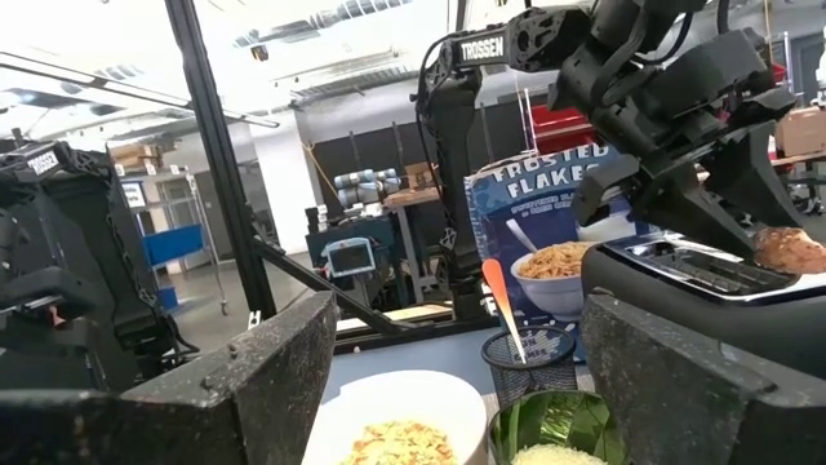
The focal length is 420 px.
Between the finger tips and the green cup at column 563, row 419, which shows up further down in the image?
the green cup at column 563, row 419
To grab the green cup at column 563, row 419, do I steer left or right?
right
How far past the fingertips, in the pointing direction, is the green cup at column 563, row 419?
130 mm
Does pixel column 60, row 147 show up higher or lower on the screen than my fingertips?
higher
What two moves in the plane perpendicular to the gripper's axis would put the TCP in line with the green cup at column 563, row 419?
94 mm right and 167 mm down
